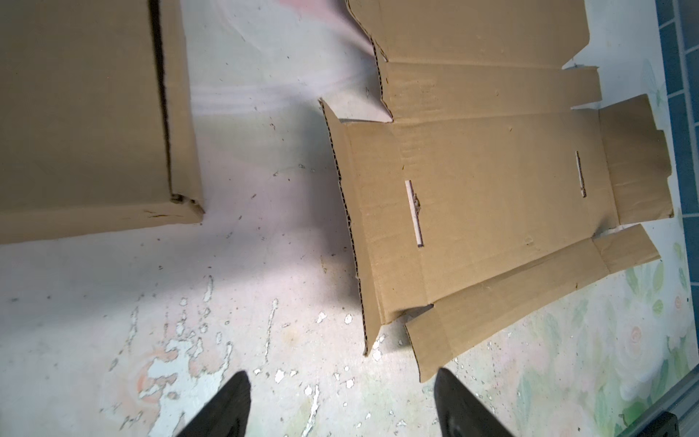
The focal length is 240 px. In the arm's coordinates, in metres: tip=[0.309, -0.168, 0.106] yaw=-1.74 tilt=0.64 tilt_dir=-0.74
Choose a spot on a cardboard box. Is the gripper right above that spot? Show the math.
Cardboard box: pixel (100, 164)
Going straight down, the gripper lands at: (288, 319)
Gap right in the picture ≈ -0.093 m
Gap up in the picture ≈ 0.083 m
Picture right, in the arm's axes = (cos(yaw), sin(yaw)) = (cos(-1.74), sin(-1.74)) = (-0.168, -0.986)
Picture up, in the arm's axes = (-sin(yaw), cos(yaw)) = (0.986, -0.168)
Move = gap right × picture right + gap up × picture up = -0.093 × (-0.168, -0.986) + 0.083 × (0.986, -0.168) = (0.097, 0.078) m
New position = tip + move = (0.309, -0.168) + (0.097, 0.078) = (0.406, -0.090) m
Length of the move = √(0.097² + 0.078²) = 0.124 m
Lined up (within 0.02 m)? 0.124 ≥ 0.02, so no
